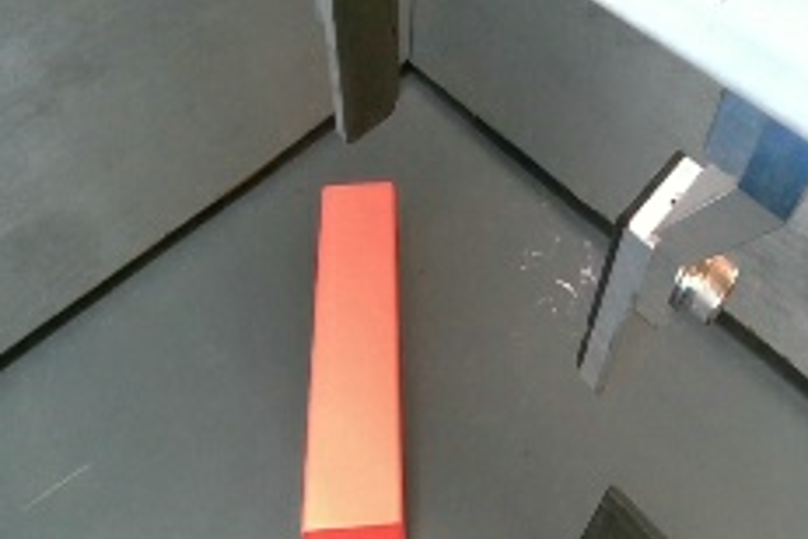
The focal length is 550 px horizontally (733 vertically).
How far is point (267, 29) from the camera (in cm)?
33.6
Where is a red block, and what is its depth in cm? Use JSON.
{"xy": [351, 509], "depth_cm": 21.7}
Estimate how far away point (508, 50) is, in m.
0.351
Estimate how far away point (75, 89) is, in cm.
28.4
